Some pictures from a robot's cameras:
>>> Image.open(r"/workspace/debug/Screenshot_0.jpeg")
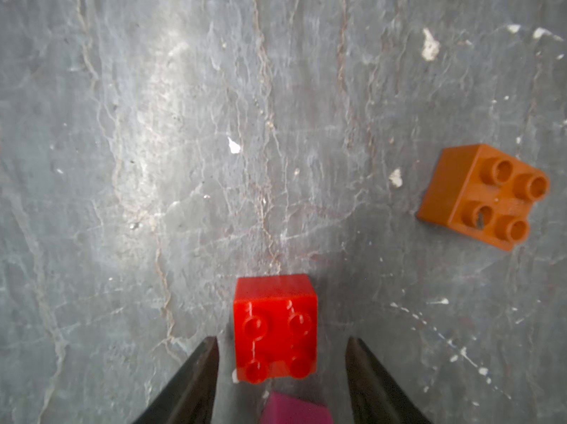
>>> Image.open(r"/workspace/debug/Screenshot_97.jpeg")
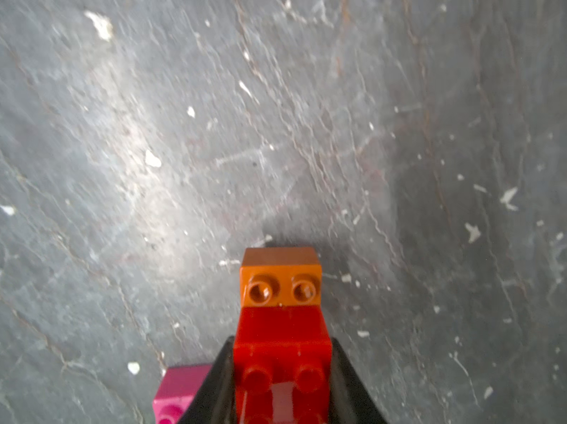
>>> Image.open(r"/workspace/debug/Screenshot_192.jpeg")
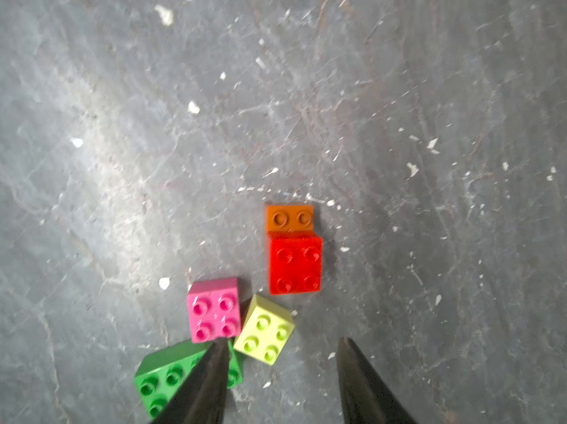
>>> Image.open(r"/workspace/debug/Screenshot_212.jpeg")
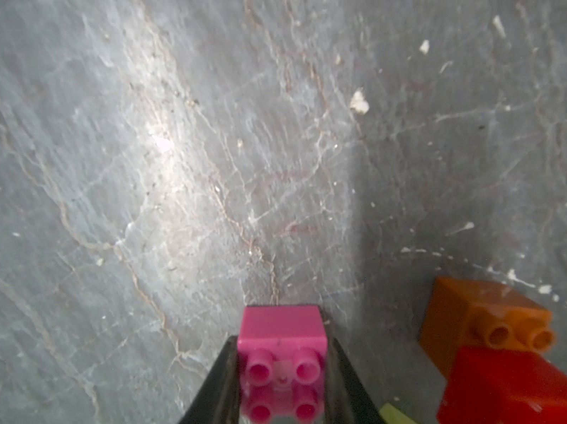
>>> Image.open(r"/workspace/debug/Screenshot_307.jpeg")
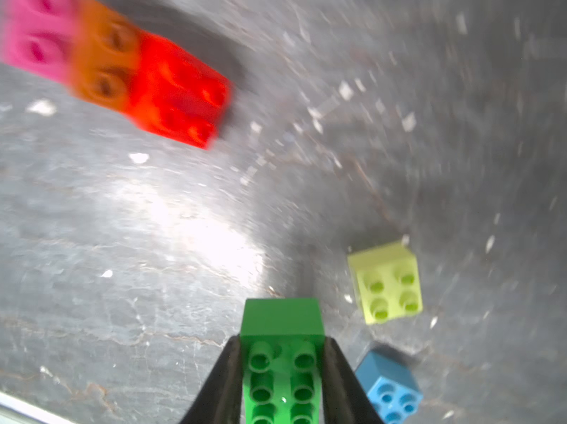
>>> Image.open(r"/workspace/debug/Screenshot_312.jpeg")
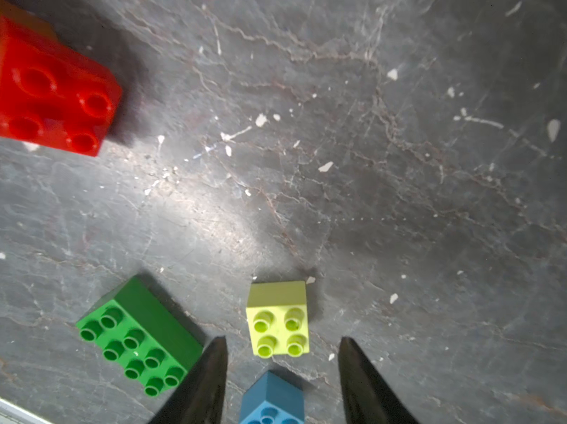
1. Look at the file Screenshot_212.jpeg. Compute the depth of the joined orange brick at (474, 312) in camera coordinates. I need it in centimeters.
around 8.3 centimeters
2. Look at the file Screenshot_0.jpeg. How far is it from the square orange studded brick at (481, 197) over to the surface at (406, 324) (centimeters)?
around 6.6 centimeters
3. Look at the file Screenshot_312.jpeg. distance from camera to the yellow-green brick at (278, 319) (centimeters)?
around 12.4 centimeters
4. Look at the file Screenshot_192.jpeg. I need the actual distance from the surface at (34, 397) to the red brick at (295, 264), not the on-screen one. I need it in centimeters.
around 19.8 centimeters
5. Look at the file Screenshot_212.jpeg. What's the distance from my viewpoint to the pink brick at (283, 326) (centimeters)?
around 8.9 centimeters
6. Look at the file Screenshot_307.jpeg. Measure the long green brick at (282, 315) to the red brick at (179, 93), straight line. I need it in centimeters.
around 9.1 centimeters
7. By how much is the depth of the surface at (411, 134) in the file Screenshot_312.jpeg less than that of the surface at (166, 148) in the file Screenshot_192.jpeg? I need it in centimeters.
4.8 centimeters
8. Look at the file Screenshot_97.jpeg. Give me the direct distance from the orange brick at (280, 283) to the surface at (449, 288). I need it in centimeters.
around 10.7 centimeters
